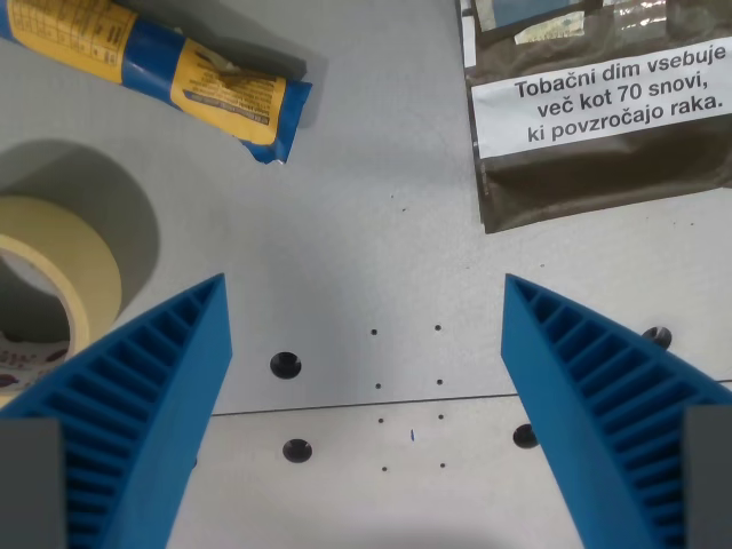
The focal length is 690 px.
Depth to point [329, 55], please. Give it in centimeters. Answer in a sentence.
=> The distance from the camera to point [329, 55] is 32.6 centimeters.
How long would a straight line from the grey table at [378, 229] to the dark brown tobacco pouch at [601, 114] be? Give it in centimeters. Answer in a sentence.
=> As the crow flies, the grey table at [378, 229] to the dark brown tobacco pouch at [601, 114] is 12.2 centimeters.
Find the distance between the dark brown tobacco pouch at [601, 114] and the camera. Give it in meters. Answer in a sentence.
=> The dark brown tobacco pouch at [601, 114] is at a depth of 0.336 meters.
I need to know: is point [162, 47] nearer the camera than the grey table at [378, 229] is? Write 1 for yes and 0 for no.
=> 1
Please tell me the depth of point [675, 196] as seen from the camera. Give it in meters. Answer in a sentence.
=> The distance between the lens and point [675, 196] is 0.353 meters.
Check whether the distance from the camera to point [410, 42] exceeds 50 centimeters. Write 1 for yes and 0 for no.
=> 0
